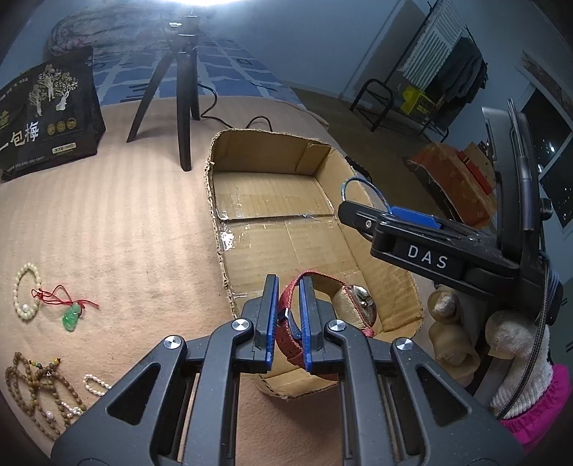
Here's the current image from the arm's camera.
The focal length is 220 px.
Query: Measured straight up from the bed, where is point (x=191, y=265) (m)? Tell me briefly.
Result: Point (x=191, y=265) is 0.000 meters above the bed.
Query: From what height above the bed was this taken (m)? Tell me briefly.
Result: The lens's height over the bed is 0.199 meters.
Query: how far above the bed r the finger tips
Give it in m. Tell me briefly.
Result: The fingertips are 0.081 meters off the bed.
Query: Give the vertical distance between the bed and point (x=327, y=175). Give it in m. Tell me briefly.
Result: Point (x=327, y=175) is 0.029 meters above the bed.
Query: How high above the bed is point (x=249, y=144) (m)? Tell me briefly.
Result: Point (x=249, y=144) is 0.049 meters above the bed.
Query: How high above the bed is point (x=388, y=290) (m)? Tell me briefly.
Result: Point (x=388, y=290) is 0.031 meters above the bed.
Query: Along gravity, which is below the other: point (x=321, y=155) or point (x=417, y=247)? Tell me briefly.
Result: The one that's lower is point (x=321, y=155).
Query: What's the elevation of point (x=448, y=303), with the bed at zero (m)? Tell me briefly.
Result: Measured up from the bed, point (x=448, y=303) is at 0.129 meters.
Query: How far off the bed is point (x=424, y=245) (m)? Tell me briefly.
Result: Point (x=424, y=245) is 0.147 meters above the bed.
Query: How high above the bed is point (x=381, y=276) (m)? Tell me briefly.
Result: Measured up from the bed, point (x=381, y=276) is at 0.029 meters.
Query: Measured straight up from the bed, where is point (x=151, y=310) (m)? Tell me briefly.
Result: Point (x=151, y=310) is 0.000 meters above the bed.
